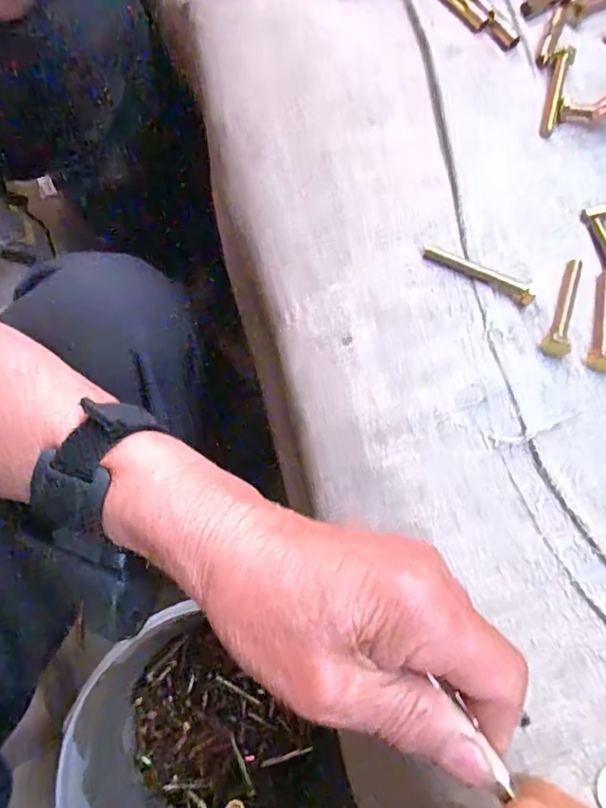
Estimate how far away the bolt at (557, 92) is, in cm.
35.7
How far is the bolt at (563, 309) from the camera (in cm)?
30.0
